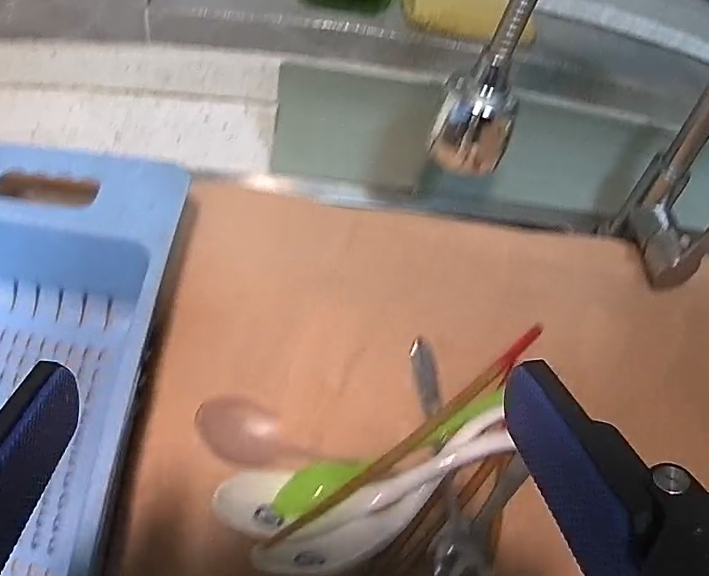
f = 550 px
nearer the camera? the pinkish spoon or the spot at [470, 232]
pinkish spoon
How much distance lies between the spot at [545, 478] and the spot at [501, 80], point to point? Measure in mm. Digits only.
244
